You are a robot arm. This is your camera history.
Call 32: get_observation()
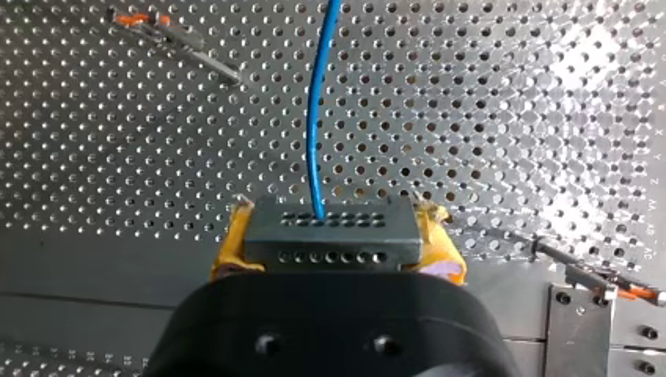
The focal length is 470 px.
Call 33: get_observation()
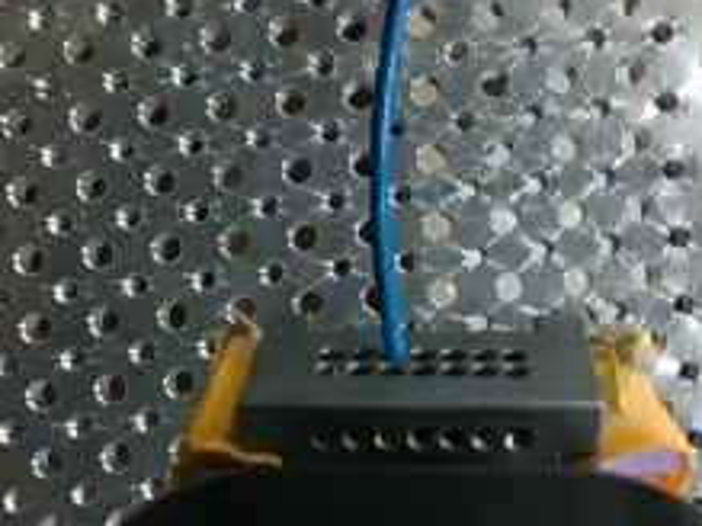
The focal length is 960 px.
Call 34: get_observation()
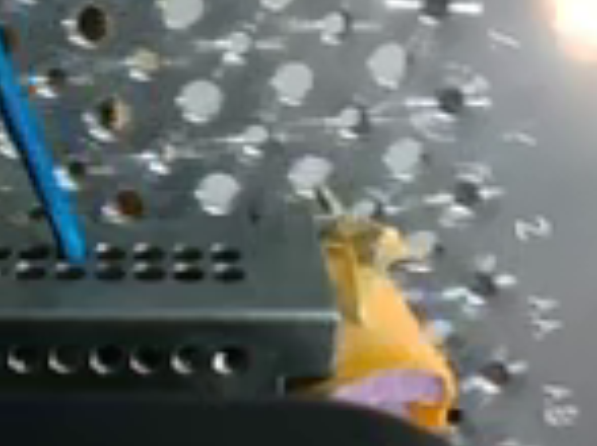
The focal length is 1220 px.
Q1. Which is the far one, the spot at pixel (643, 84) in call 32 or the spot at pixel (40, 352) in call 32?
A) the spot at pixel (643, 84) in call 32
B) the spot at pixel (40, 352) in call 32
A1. B) the spot at pixel (40, 352) in call 32

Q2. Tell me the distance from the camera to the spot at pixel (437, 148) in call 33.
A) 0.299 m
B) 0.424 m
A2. A) 0.299 m

